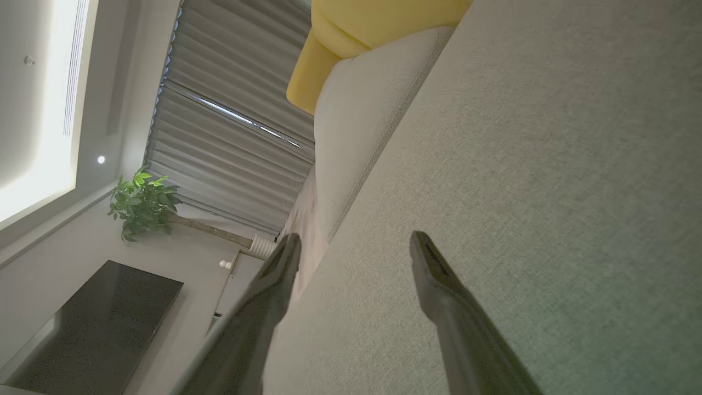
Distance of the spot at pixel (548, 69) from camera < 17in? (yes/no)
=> Yes.
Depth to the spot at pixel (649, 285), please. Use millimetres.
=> Somewhere near 99mm.
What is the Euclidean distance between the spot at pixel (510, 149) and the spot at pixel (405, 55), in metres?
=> Close to 0.51m.
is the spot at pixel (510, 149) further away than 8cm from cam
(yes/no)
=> Yes.
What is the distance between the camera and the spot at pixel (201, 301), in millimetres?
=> The depth is 2733mm.
